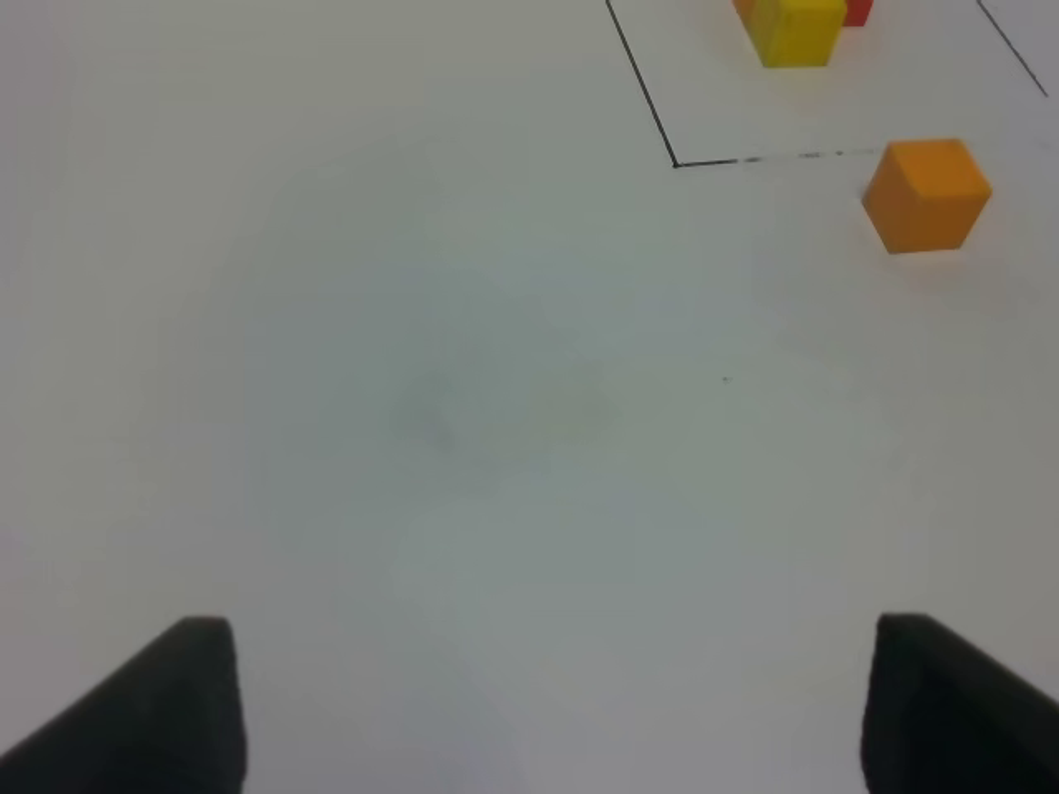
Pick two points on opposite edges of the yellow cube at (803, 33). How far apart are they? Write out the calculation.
Real span ≈ 5.2 cm
Opposite edges: (750, 33), (838, 33)
Span in the image = 838 - 750 = 88 px
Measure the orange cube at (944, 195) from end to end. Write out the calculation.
Real span ≈ 6.1 cm
Opposite edges: (864, 199), (989, 193)
Span in the image = √((989 - 864)² + (199 - 193)²) = 125 px
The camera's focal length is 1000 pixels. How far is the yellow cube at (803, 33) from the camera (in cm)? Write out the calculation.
Distance = focal length · real span / span in the image = 1000 · 5.2 / 88 = 59.1 cm
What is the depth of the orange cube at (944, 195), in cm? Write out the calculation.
Distance = focal length · real span / span in the image = 1000 · 6.1 / 125 = 48.8 cm
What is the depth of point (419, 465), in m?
0.41
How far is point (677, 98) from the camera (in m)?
0.58
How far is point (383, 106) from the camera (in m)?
0.55
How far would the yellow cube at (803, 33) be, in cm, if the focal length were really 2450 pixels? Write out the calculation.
Distance = focal length · real span / span in the image = 2450 · 5.2 / 88 = 144.8 cm
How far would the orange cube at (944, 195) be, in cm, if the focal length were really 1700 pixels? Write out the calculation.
Distance = focal length · real span / span in the image = 1700 · 6.1 / 125 = 83.0 cm
